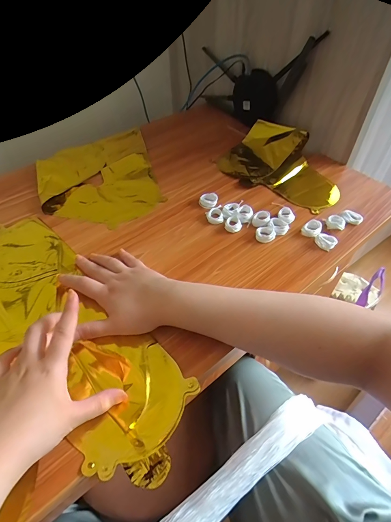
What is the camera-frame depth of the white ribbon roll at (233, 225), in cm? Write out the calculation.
Opposite edges: (224, 224), (242, 224)
Real size parallel to the image plane ≈ 2.9 cm
Apparent size = 242 − 224 = 18 px
Focal length ≈ 300 px
Distance = focal length × real size / apparent size = 300 × 2.9 / 18 = 48.3 cm
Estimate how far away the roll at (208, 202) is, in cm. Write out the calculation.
Opposite edges: (198, 201), (217, 201)
Real size parallel to the image plane ≈ 3.4 cm
Apparent size = 217 − 198 = 19 px
Distance = focal length × real size / apparent size = 300 × 3.4 / 19 = 53.7 cm
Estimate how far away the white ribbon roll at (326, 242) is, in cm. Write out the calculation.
Opposite edges: (318, 235), (333, 248)
Real size parallel to the image plane ≈ 3.1 cm
Apparent size = √((333 − 318)² + (248 − 235)²) = 20 px
Distance = focal length × real size / apparent size = 300 × 3.1 / 20 = 46.5 cm
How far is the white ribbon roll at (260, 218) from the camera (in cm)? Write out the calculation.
Opposite edges: (251, 219), (270, 219)
Real size parallel to the image plane ≈ 3.1 cm
Apparent size = 270 − 251 = 19 px
Distance = focal length × real size / apparent size = 300 × 3.1 / 19 = 48.9 cm
